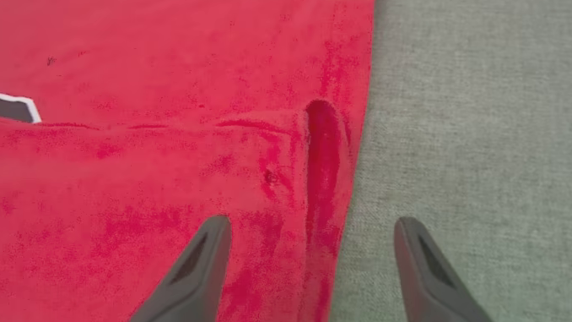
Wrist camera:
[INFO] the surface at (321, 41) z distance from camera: 185 mm.
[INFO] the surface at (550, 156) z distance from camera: 153 mm.
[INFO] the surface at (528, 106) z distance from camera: 165 mm.
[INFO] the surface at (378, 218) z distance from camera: 149 mm.
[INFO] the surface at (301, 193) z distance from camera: 144 mm.
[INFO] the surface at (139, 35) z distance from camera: 216 mm.
